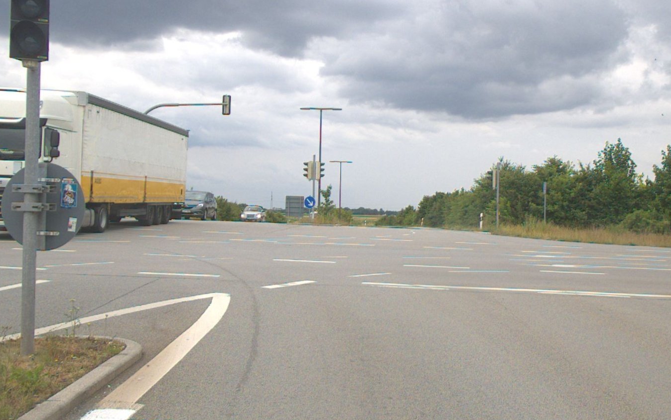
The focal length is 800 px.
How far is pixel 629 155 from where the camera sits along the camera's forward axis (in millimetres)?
46918

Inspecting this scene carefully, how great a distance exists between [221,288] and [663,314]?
21.6 feet

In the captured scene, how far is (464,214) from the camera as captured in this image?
2298 inches

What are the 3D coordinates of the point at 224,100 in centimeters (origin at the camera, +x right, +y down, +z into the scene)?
(-610, -574, 4449)

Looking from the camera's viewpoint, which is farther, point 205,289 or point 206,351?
point 205,289

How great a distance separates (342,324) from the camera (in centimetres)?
958

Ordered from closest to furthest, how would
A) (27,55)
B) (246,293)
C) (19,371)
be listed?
1. (19,371)
2. (27,55)
3. (246,293)

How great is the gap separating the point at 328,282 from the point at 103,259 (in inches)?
220

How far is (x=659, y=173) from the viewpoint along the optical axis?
147ft

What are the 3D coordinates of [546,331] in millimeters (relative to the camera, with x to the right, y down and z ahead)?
(2520, 1380, 9501)

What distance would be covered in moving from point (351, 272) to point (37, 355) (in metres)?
9.31

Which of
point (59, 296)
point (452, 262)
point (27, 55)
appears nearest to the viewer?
point (27, 55)

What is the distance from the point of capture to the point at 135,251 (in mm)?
19233

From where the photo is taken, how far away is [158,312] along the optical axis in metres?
10.2

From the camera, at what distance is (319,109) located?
49055 millimetres

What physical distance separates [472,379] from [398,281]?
301 inches

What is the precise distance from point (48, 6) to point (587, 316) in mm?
7618

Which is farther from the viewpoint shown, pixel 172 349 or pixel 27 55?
pixel 172 349

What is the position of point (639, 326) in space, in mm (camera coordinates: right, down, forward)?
(3803, 1393, 9877)

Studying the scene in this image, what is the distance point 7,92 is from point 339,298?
14.2 metres

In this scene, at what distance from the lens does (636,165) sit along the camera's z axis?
4617 centimetres

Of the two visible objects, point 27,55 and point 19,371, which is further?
point 27,55

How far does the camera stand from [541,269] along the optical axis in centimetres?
1771
